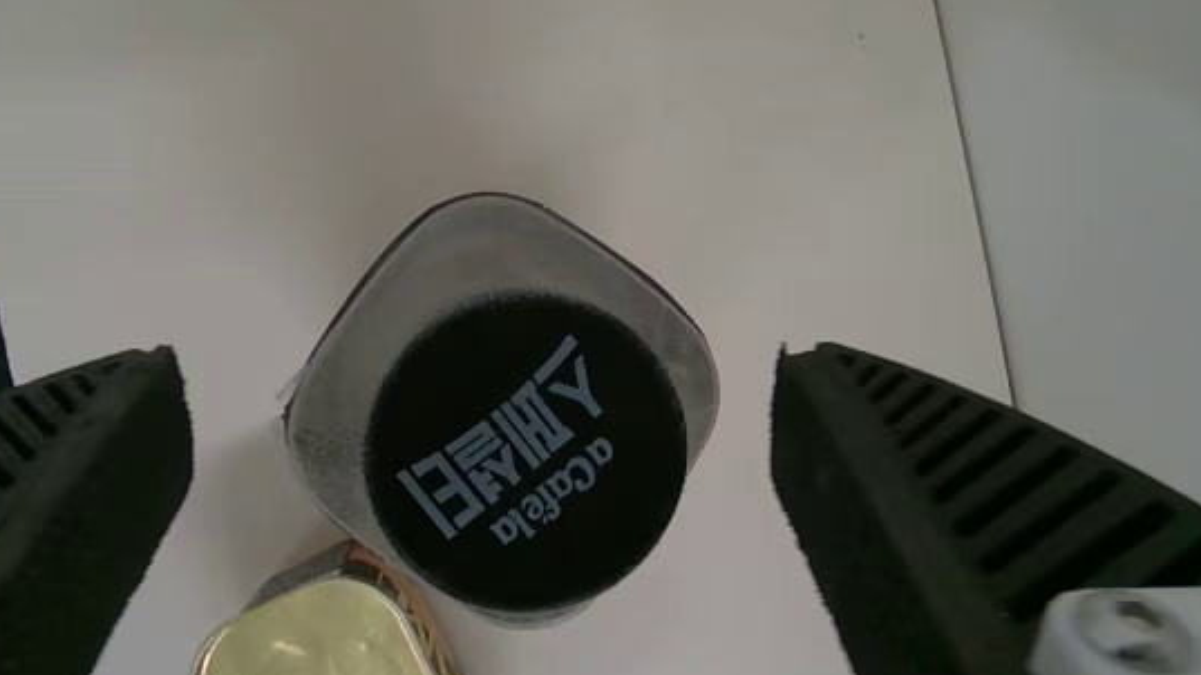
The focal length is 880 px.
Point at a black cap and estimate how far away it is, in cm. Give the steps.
Pixel: (526, 443)
Edges: (412, 566), (638, 340)
Apparent size = √((638 − 412)² + (566 − 340)²) = 320 px
Physical size ≈ 3.8 cm
Distance = focal length × physical size / apparent size = 880 × 3.8 / 320 = 10.4 cm
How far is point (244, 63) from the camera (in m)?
0.260
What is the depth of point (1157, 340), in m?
0.222
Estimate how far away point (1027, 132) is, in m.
0.254
